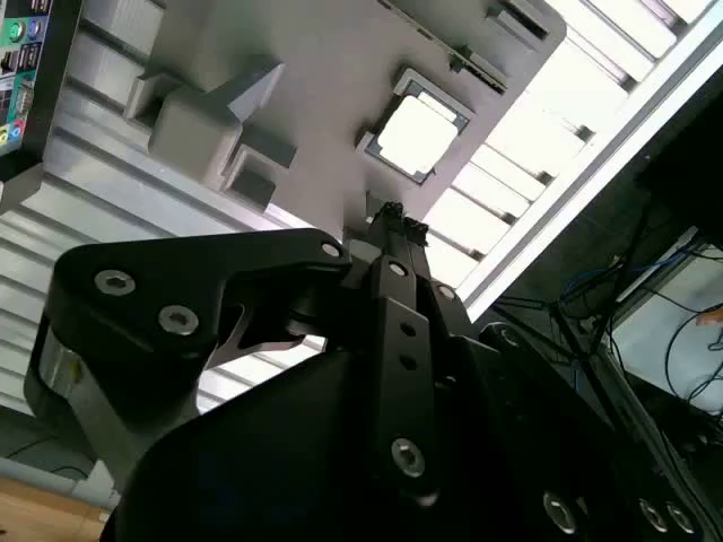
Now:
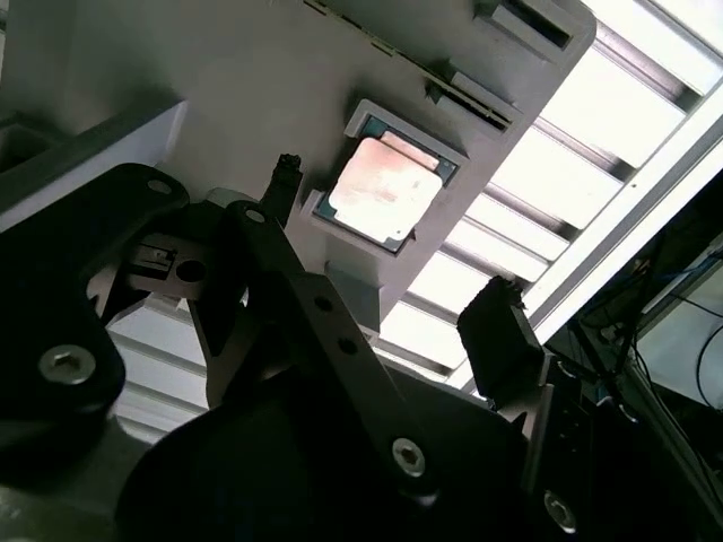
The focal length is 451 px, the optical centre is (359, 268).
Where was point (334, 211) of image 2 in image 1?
[380, 149]
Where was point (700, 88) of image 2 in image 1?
[637, 76]
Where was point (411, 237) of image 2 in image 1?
[433, 172]
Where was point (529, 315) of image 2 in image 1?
[514, 244]
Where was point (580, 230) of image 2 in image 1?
[553, 178]
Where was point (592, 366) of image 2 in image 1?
[570, 348]
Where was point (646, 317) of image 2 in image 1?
[622, 309]
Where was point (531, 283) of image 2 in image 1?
[516, 219]
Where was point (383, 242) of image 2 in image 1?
[413, 174]
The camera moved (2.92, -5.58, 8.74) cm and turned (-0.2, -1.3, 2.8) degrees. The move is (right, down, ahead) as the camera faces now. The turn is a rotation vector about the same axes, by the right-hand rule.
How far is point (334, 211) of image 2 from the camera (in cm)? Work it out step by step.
Same point in image 1: (380, 149)
Lens distortion: small
With the camera's turn undone = (380, 149) rotated by (0.2, 1.3, -2.8) degrees = (384, 146)
Shift in y = 146 - 211 = -65 px
Pixels from centre = 146 - 268 = -122 px
Depth = (focal length × move down - pixels from centre × move ahead) / shift = (451 × (-5.58) - (-122) × 8.74) / (-65) = (-2516.58 - (-1066.28)) / (-65) = -1450.3 / (-65) = 22.3 cm
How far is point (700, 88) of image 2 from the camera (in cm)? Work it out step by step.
Same point in image 1: (637, 76)
Lens distortion: small
With the camera's turn undone = (637, 76) rotated by (0.2, 1.3, -2.8) degrees = (642, 58)
Shift in x = 642 - 700 = -58 px
Pixels from centre = 642 - 359 = 283 px
Depth = (focal length × move right - pixels from centre × move ahead) / shift = (451 × 2.92 - 283 × 8.74) / (-58) = (1316.92 - 2473.42) / (-58) = -1156.5 / (-58) = 19.9 cm
